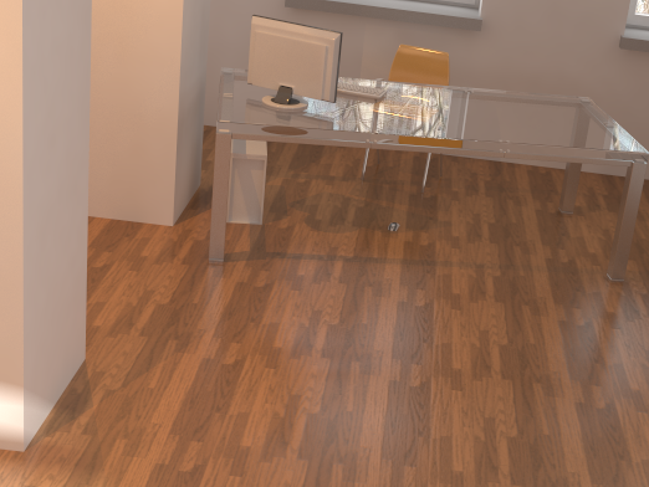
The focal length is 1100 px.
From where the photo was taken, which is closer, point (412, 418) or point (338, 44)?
point (412, 418)

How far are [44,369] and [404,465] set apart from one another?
54.0 inches

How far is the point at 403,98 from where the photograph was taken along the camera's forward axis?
6176 mm

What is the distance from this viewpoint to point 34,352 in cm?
402

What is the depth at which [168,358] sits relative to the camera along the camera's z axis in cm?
476

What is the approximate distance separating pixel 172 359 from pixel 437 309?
1371 millimetres

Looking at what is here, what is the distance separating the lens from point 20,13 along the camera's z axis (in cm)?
346

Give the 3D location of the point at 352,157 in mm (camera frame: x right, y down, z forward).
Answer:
(193, -591, 7533)

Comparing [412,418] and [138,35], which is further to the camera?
[138,35]

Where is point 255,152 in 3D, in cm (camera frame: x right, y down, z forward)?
(-38, -51, 612)

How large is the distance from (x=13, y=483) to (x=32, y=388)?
35 centimetres

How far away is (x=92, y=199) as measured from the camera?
6.10 metres

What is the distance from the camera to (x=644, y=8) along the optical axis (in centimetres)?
927

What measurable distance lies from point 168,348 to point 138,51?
1737 millimetres

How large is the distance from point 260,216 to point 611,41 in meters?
2.84

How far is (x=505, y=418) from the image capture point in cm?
452

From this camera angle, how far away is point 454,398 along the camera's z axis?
4634 millimetres

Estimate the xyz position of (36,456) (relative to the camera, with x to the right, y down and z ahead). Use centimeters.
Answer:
(-101, 75, 404)

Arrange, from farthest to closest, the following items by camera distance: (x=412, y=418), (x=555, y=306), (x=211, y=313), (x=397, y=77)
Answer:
(x=397, y=77) > (x=555, y=306) > (x=211, y=313) > (x=412, y=418)

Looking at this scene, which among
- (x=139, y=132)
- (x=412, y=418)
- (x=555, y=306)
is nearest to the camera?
(x=412, y=418)

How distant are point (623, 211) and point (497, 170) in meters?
1.85

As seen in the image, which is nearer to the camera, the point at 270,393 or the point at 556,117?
the point at 270,393

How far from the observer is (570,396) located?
4.72 meters
